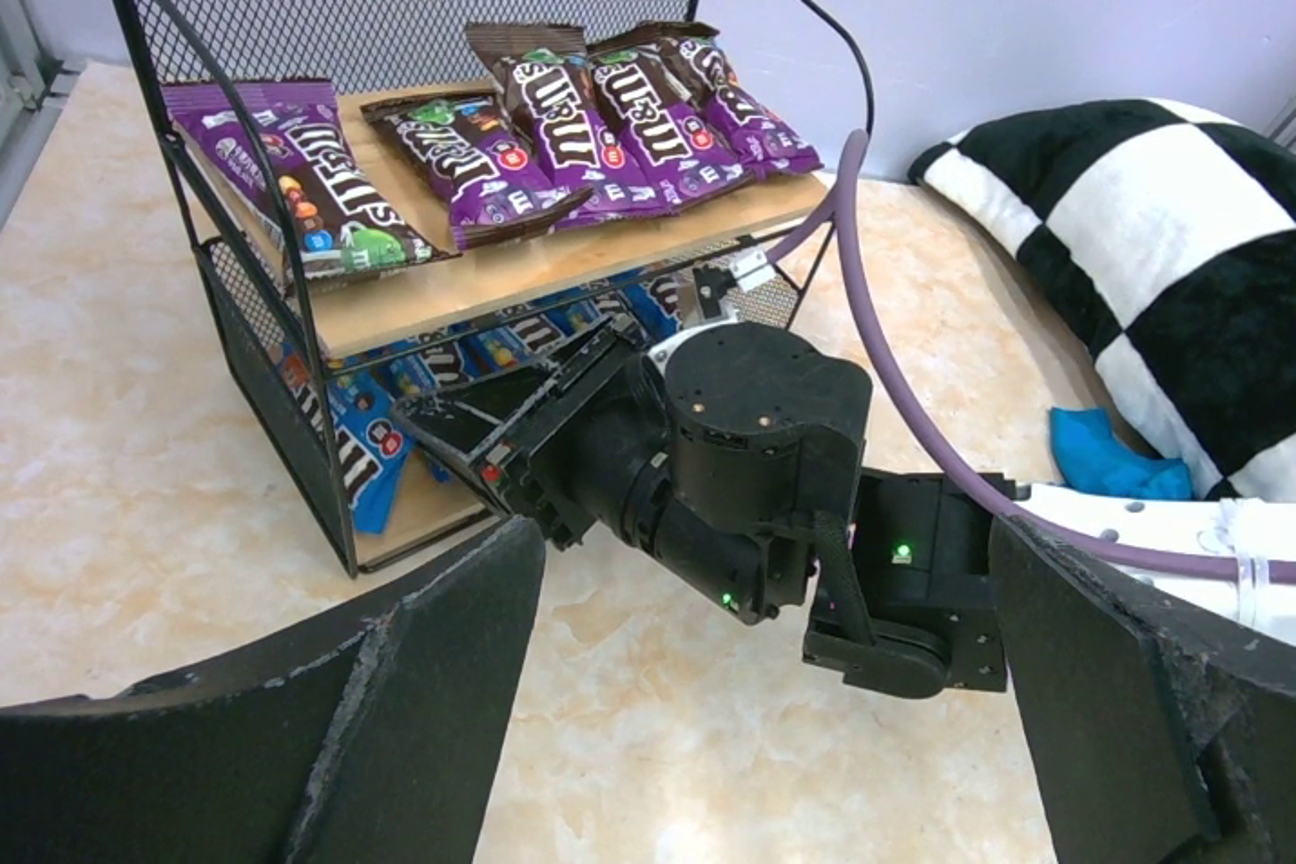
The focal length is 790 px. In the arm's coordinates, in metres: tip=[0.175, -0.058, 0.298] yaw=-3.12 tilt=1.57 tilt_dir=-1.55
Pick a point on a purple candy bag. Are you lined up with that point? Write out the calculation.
Purple candy bag: at (530, 53)
Where the gripper would land if it went straight down: (577, 855)
Error right in the picture ≈ -0.098 m
Error up in the picture ≈ 0.316 m
Picture right, in the arm's axes = (cos(yaw), sin(yaw)) = (cos(-3.12), sin(-3.12)) = (-1.000, -0.022)
Picture up, in the arm's axes = (-sin(yaw), cos(yaw)) = (0.022, -1.000)
Move = error right * picture right + error up * picture up = -0.098 * (-1.000, -0.022) + 0.316 * (0.022, -1.000) = (0.105, -0.314) m
Goal = tip + move = (0.175, -0.058) + (0.105, -0.314) = (0.280, -0.372) m
Length of the move = sqrt(0.105^2 + (-0.314)^2) = 0.331 m
Lined up (within 0.02 m)? 0.331 >= 0.02, so no
